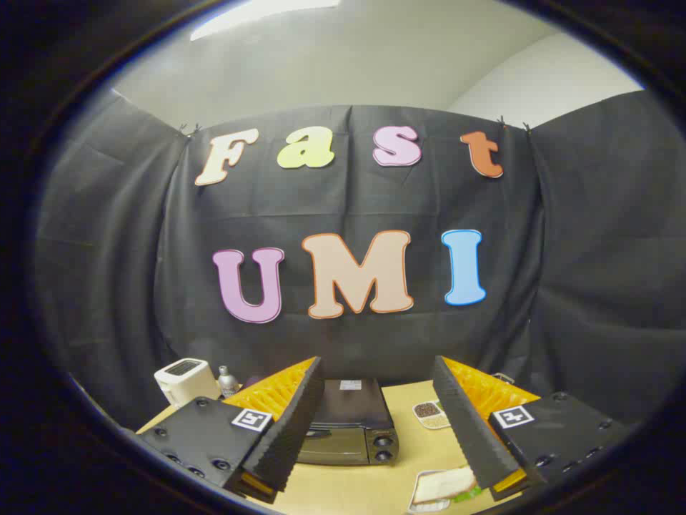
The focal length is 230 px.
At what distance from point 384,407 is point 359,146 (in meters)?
0.95

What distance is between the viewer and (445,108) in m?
1.48

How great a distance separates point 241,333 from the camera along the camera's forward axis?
77.4 cm

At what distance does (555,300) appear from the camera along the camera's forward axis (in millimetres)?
663

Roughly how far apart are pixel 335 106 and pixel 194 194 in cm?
76.2

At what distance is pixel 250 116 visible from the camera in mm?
884

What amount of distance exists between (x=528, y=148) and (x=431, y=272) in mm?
946

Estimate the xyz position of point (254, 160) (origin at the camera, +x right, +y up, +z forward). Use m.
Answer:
(-0.381, 0.454, 0.845)

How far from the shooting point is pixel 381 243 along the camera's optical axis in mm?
775

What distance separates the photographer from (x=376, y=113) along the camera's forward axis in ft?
2.77

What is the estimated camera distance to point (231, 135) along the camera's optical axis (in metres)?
0.87

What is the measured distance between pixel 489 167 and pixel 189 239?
51.33 inches

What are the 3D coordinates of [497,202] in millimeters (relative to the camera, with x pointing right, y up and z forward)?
(631, 275, 797)

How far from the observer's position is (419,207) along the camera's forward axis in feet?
2.60

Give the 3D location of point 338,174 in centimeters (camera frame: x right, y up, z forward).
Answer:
(-2.6, 34.5, 81.0)

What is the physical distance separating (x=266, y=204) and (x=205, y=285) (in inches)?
16.56

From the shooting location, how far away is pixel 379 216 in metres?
0.79

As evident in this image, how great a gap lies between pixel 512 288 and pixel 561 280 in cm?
23.5
